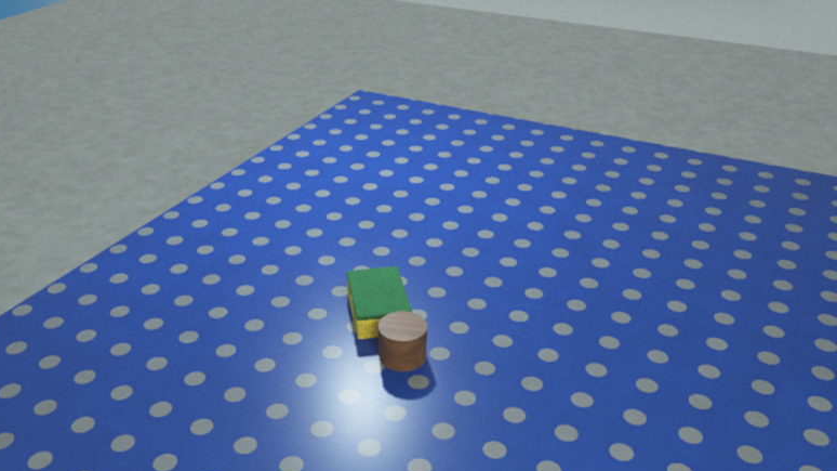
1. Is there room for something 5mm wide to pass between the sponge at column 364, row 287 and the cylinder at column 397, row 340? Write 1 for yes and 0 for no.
1
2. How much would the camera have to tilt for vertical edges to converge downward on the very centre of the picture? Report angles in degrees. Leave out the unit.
60
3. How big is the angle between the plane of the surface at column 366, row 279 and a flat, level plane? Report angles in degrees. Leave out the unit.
0
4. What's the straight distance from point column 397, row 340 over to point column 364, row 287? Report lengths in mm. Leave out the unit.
110
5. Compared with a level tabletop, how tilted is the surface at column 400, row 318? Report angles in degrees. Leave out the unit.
0
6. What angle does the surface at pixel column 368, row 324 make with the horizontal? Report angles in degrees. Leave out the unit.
89
